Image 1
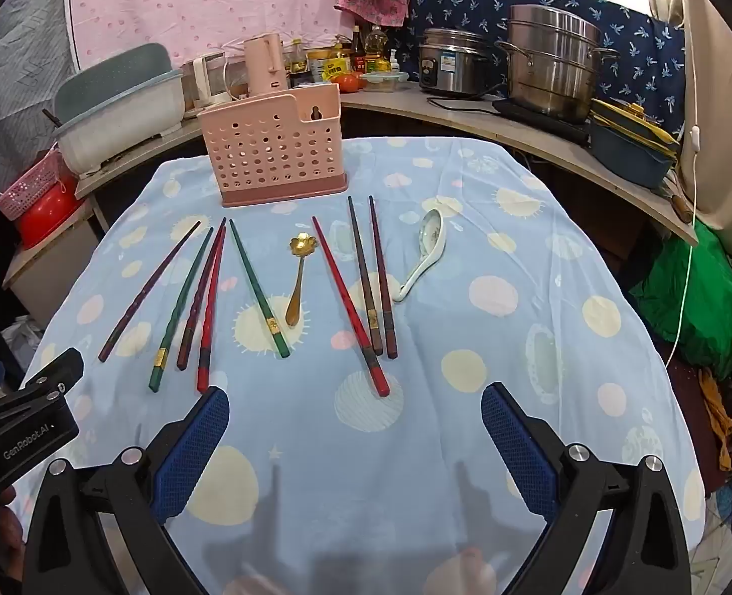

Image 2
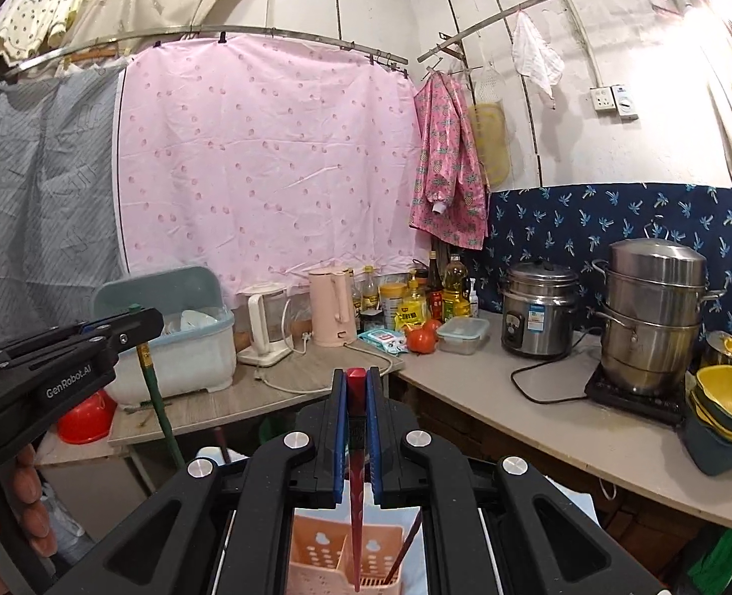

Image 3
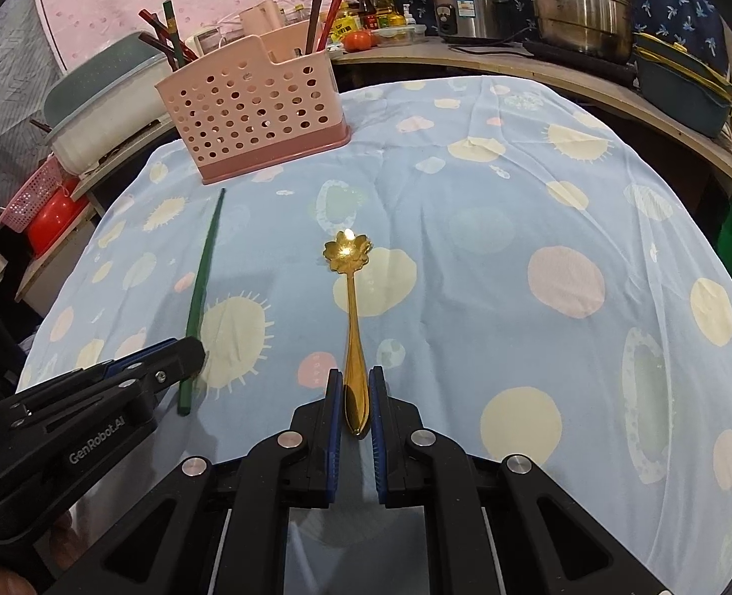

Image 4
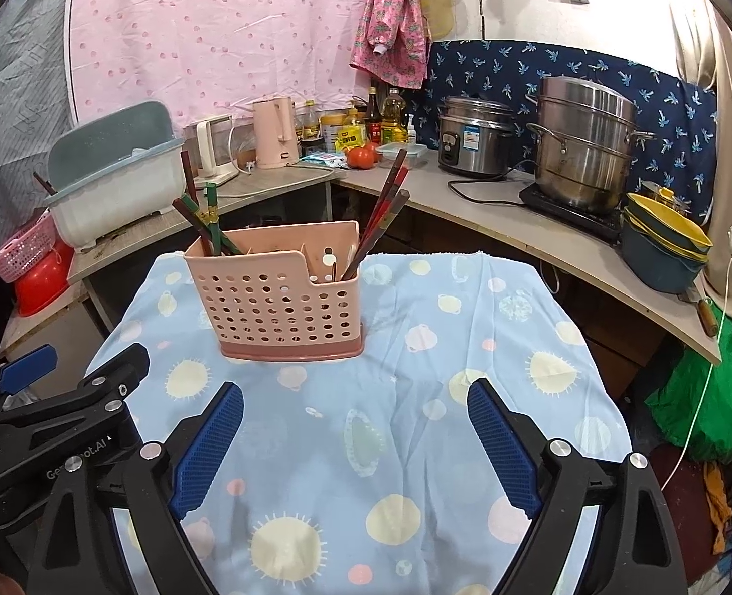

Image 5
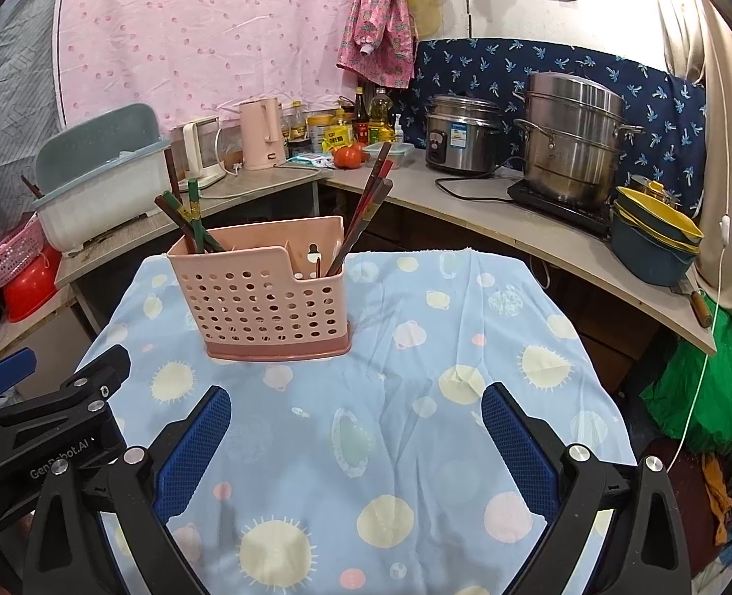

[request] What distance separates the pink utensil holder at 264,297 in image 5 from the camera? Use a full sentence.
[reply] The pink utensil holder at 264,297 in image 5 has a depth from the camera of 30.3 cm.
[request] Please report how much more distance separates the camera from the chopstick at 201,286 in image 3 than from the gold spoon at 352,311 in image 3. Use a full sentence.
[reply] The depth of the chopstick at 201,286 in image 3 exceeds that of the gold spoon at 352,311 in image 3 by 3.9 cm.
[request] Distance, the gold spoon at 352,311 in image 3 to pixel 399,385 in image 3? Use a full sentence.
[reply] As the crow flies, the gold spoon at 352,311 in image 3 to pixel 399,385 in image 3 is 4.8 cm.
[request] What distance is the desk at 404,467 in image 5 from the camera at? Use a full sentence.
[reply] The distance between the lens and the desk at 404,467 in image 5 is 24.4 cm.
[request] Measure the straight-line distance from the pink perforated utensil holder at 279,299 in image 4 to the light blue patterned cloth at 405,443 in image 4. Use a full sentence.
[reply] The distance from the pink perforated utensil holder at 279,299 in image 4 to the light blue patterned cloth at 405,443 in image 4 is 19.0 cm.
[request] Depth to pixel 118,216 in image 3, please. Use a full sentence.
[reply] Seen from the camera, pixel 118,216 in image 3 lies at a depth of 34.5 cm.
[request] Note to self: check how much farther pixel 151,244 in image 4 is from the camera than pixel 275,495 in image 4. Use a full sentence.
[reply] The additional distance from the camera to pixel 151,244 in image 4, beyond pixel 275,495 in image 4, is 39.8 cm.
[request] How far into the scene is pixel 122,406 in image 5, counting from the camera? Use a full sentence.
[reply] Looking through the camera, pixel 122,406 in image 5 is about 27.7 cm away.
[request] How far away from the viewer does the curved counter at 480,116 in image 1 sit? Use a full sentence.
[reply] The distance from the camera to the curved counter at 480,116 in image 1 is 69.0 cm.
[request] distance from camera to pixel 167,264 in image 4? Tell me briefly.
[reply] The scene depth at pixel 167,264 in image 4 is 53.1 cm.
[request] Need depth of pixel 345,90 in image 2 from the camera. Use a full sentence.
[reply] Pixel 345,90 in image 2 lies at roughly 104.1 cm from the camera.
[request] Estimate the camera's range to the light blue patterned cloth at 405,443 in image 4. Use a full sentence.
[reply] Relative to the camera, the light blue patterned cloth at 405,443 in image 4 sits at a depth of 27.4 cm.
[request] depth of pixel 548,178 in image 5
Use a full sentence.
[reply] Measured from the camera, pixel 548,178 in image 5 is 62.5 cm away.
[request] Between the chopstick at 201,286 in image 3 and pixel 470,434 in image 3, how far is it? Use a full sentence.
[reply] The actual distance between pixel 470,434 in image 3 and the chopstick at 201,286 in image 3 is close to 18.9 cm.
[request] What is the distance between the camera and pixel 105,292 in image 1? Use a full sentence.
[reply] The camera sees pixel 105,292 in image 1 at a depth of 28.8 cm.
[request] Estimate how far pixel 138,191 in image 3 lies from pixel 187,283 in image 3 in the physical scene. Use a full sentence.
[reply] In the real scene, pixel 187,283 in image 3 and pixel 138,191 in image 3 are separated by 33.8 cm, point to point.
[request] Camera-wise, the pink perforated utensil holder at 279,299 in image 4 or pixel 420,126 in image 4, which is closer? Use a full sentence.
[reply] The pink perforated utensil holder at 279,299 in image 4 and pixel 420,126 in image 4 differ in depth, and the closer of them is the pink perforated utensil holder at 279,299 in image 4.
